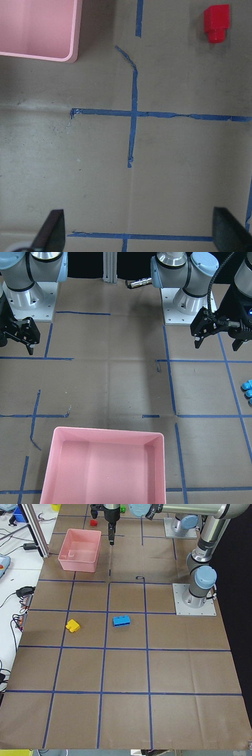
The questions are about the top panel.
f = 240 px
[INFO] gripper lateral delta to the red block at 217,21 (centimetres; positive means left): -15
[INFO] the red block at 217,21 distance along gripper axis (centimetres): 26
